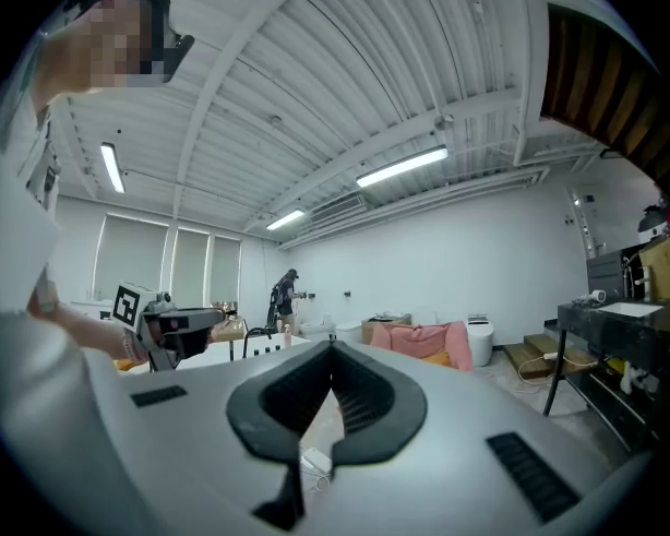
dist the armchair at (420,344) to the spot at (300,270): 4.10 m
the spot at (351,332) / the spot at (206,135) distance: 3.47 m
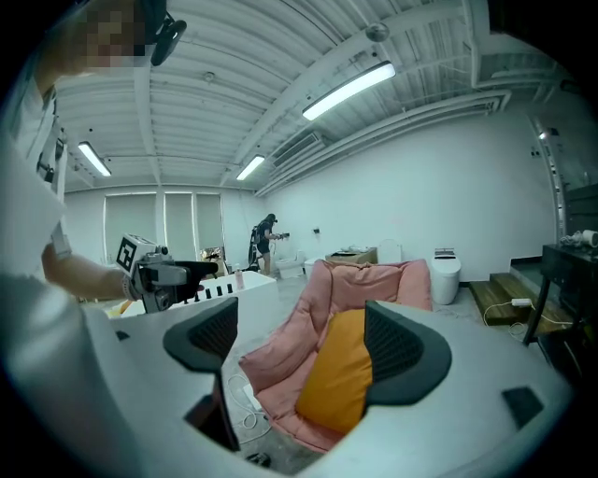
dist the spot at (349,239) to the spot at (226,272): 2.55 m
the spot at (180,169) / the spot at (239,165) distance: 1.52 m
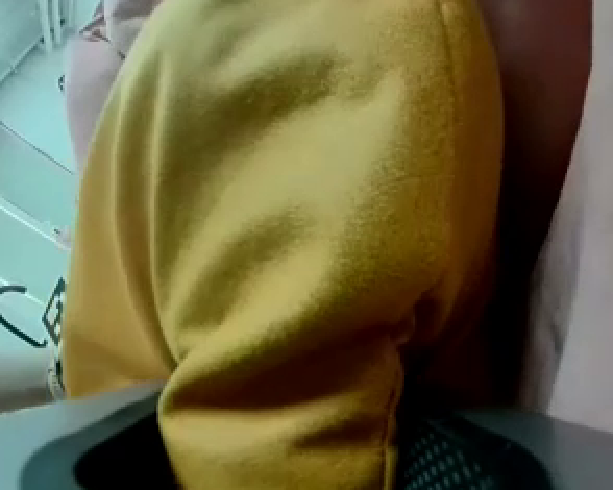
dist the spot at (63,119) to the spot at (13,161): 0.81 m
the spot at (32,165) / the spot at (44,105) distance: 0.78 m
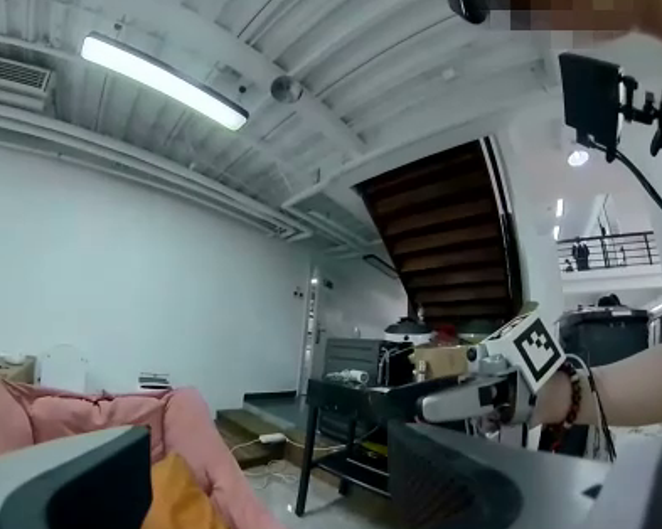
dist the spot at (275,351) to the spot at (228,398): 0.89 m
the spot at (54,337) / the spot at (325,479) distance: 2.52 m
